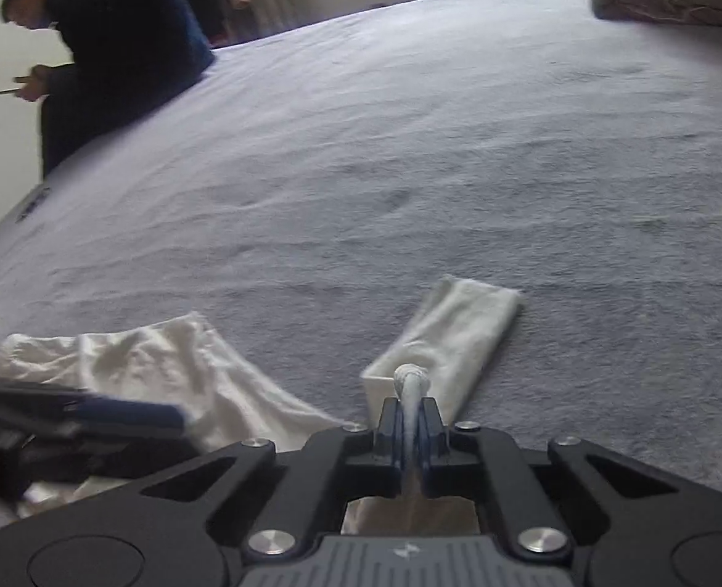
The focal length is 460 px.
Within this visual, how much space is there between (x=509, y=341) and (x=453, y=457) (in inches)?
5.60

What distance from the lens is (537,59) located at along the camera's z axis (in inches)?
21.16

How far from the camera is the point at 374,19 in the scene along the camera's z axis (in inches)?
46.28

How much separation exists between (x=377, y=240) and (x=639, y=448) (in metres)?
0.23

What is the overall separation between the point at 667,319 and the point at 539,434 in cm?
9.4

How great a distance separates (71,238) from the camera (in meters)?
0.59

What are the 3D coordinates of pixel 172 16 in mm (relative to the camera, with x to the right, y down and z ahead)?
(-589, -828, 1120)

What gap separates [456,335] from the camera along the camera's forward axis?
237 millimetres

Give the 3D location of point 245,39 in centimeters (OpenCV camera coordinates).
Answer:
(-70.7, -147.2, 232.8)

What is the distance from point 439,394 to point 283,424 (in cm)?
8.2

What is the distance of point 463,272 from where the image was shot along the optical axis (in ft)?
0.90

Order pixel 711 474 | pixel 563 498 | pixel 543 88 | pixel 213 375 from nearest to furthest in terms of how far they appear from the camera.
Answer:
1. pixel 563 498
2. pixel 711 474
3. pixel 213 375
4. pixel 543 88

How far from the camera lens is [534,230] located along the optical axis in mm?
284

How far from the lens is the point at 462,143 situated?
402 mm

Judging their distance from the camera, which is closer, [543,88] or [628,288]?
[628,288]

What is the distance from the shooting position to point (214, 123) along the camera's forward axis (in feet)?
2.48

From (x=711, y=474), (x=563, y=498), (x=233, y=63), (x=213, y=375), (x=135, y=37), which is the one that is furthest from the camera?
(x=233, y=63)

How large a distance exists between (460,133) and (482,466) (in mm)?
391

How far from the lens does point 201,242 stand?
418mm

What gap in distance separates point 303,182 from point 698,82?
0.46 m

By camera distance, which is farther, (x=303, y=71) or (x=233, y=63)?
(x=233, y=63)

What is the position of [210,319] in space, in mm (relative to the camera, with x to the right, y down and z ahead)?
(-110, 18, 321)

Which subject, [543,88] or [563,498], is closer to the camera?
[563,498]
